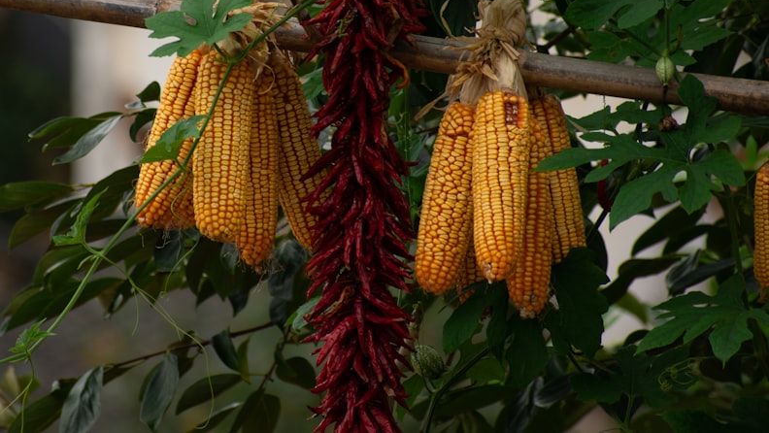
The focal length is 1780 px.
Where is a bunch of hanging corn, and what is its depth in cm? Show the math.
Pixel: (496, 175)
Endpoints: (499, 0), (522, 315)
Apparent span = √((522 − 499)² + (315 − 0)²) = 316 px
Real span ≈ 26.7 cm
Depth = focal length × real span / apparent span = 1780 × 26.7 / 316 = 150.4 cm
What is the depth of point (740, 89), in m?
1.51
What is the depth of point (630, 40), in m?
1.56
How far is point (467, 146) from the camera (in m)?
1.52
